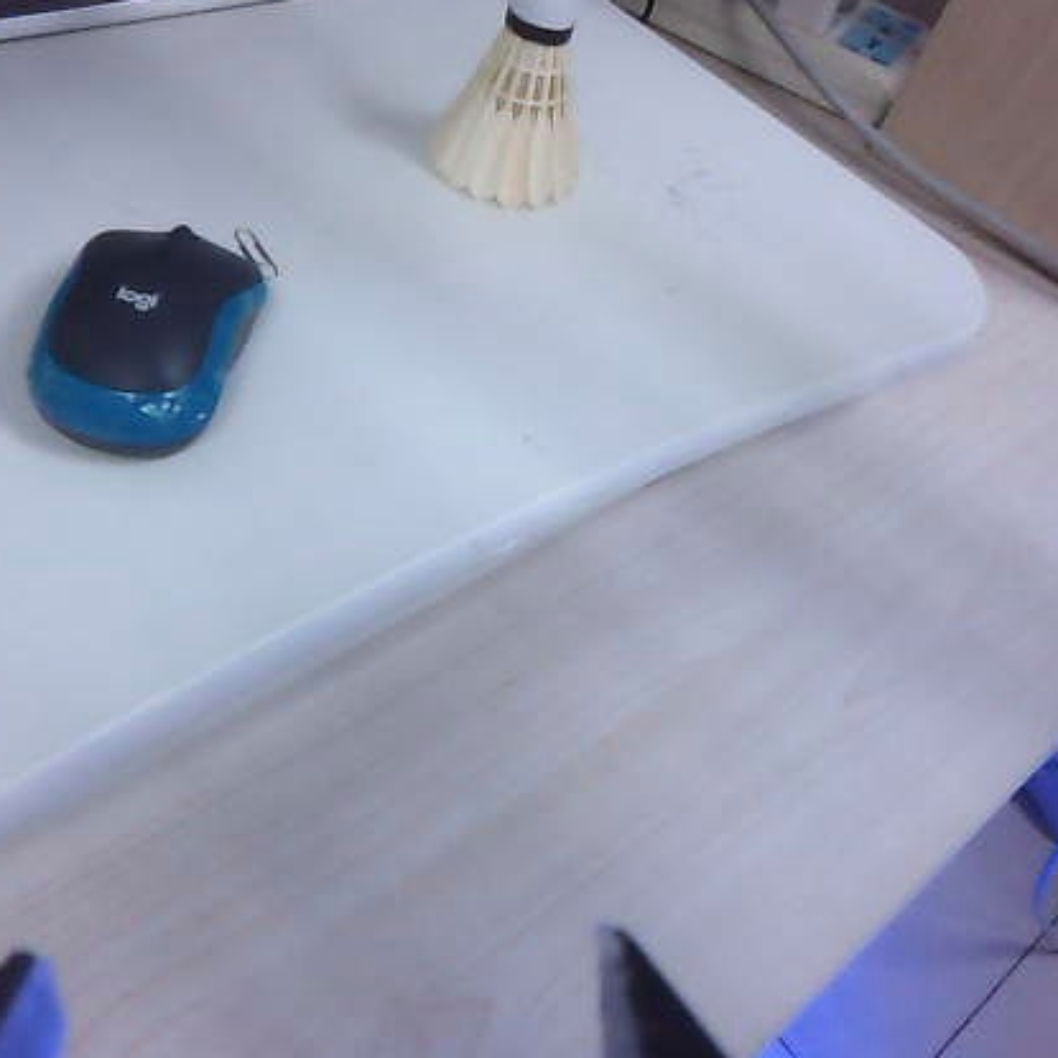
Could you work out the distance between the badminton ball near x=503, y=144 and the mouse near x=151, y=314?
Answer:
I get 18.3 cm.
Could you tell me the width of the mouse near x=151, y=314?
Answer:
About 5.4 cm across.
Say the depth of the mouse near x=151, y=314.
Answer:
Approximately 33.0 cm.
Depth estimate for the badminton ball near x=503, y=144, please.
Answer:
Around 45.1 cm.
